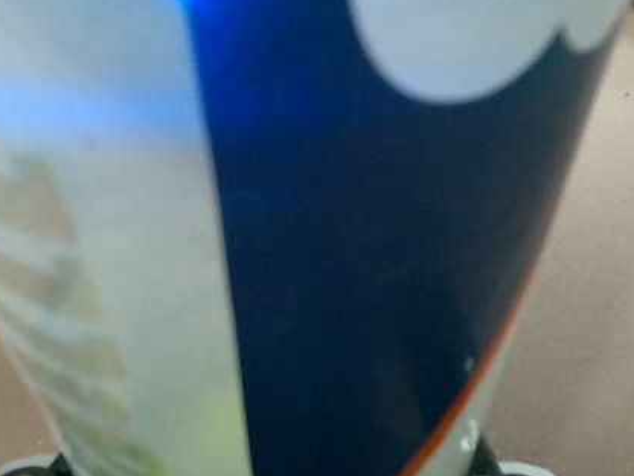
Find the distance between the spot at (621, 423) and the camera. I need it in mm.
~201 millimeters
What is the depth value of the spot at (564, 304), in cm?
~23.8 centimeters
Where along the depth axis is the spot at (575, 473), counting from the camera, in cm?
~18.8 centimeters
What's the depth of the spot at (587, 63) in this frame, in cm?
~6.8 centimeters
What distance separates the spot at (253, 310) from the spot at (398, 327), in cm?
~1.7 centimeters
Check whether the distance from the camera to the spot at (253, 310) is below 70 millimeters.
yes
